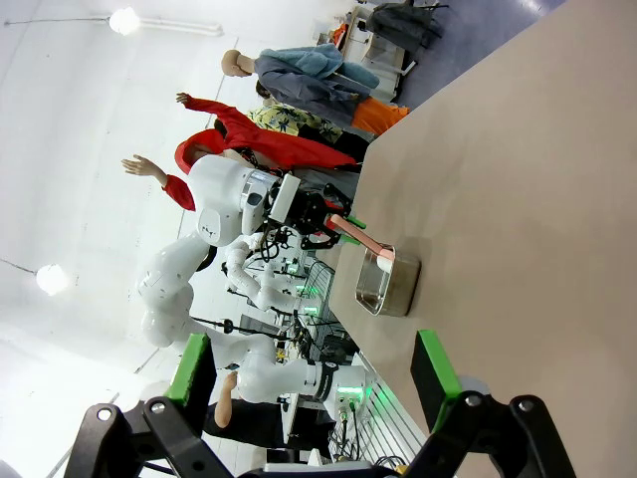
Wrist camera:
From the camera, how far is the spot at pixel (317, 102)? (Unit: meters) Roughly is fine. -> 2.05 m.
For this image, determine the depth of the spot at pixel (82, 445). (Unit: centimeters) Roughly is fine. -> 8 cm.
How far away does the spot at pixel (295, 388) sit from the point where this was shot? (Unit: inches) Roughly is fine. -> 41 in.
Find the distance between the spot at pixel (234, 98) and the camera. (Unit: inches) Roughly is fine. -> 188 in.
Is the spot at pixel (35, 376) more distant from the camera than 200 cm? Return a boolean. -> True
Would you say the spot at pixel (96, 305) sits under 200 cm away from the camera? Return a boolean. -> False
